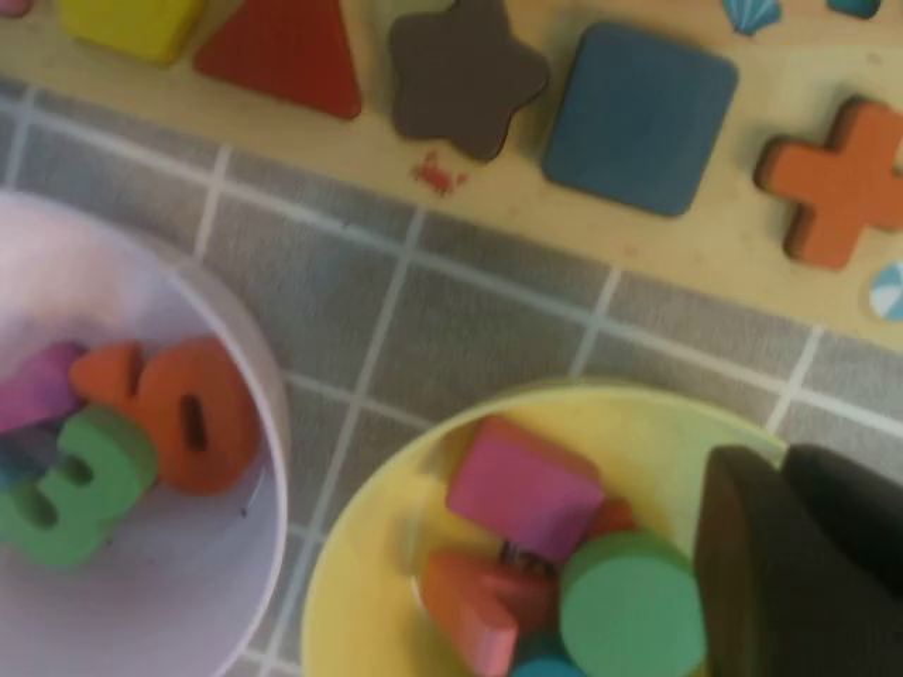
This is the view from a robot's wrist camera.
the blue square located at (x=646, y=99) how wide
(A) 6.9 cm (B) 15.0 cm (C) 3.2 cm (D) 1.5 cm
(C)
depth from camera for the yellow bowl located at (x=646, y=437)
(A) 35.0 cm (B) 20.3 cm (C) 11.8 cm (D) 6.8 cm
(B)
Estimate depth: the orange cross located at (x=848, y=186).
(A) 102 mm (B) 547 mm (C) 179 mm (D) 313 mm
(C)
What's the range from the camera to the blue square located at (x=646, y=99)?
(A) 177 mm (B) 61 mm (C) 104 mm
(A)
